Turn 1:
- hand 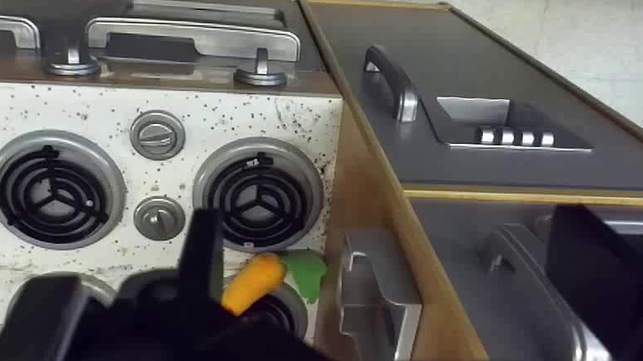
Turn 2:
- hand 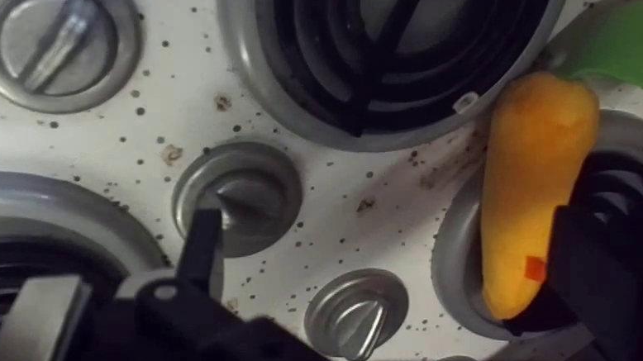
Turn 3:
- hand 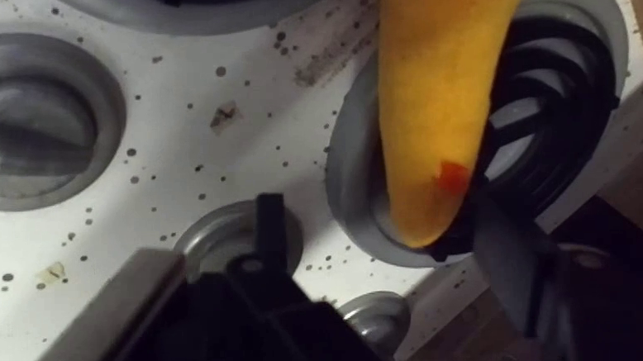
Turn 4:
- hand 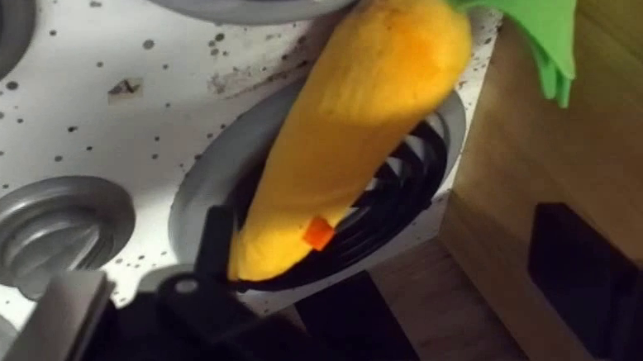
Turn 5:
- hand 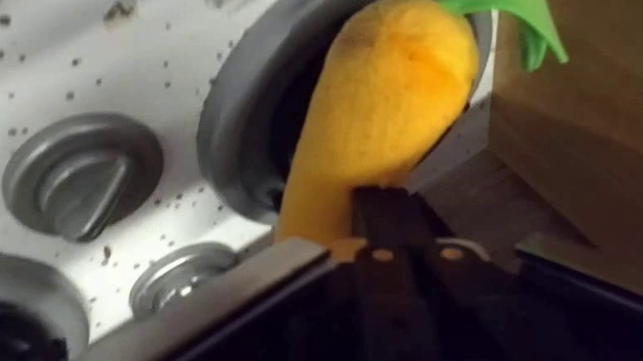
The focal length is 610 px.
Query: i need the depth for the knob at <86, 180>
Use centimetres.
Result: 19.0 cm
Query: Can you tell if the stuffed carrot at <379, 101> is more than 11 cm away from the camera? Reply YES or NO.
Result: YES
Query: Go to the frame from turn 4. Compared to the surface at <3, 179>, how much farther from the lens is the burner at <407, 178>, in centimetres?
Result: 8.7 cm
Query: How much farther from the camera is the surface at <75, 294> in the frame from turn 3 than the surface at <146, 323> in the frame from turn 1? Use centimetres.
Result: 9.9 cm
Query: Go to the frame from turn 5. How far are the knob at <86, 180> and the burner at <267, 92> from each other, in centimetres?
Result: 6.7 cm
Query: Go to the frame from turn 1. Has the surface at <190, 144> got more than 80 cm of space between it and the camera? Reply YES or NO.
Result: NO
